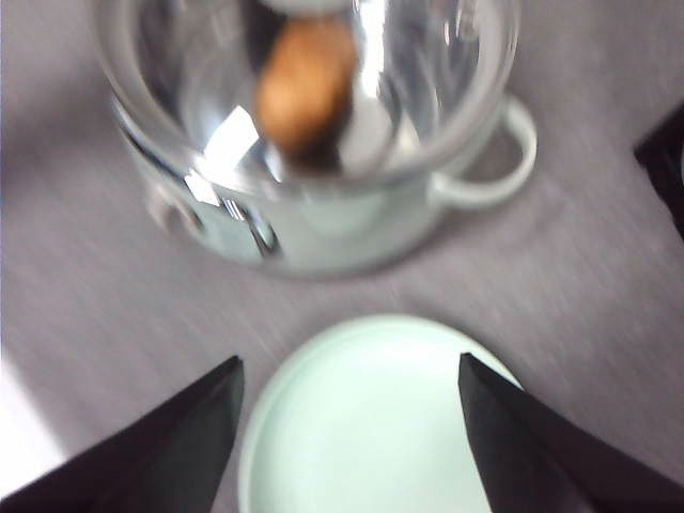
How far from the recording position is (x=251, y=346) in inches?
13.85

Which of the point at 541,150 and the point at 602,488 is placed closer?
the point at 602,488

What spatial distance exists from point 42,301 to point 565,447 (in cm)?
37.9

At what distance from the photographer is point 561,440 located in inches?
3.28

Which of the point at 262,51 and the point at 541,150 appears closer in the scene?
the point at 262,51

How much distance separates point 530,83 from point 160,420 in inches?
17.80

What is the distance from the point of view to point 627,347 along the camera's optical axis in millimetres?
366

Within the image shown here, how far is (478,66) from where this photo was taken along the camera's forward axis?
0.289 m

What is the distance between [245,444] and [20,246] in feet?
0.747

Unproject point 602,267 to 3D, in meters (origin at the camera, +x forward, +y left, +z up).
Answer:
(0.388, -0.200, -0.010)

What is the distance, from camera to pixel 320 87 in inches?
12.27

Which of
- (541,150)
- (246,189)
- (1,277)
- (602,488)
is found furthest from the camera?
(541,150)

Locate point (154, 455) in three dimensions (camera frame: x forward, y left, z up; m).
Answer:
(0.078, 0.032, -0.032)

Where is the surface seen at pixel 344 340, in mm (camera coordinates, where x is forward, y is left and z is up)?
(334, 5, -59)

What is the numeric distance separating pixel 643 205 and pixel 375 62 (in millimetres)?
255

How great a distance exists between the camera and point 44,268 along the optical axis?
0.364m

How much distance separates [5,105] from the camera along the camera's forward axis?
409 mm

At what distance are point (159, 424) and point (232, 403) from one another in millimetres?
25

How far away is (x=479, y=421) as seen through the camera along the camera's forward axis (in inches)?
4.26

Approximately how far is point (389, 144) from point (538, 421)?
315 mm

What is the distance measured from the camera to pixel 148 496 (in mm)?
76

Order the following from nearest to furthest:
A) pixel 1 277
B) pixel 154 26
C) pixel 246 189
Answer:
pixel 246 189
pixel 154 26
pixel 1 277

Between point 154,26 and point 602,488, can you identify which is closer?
point 602,488
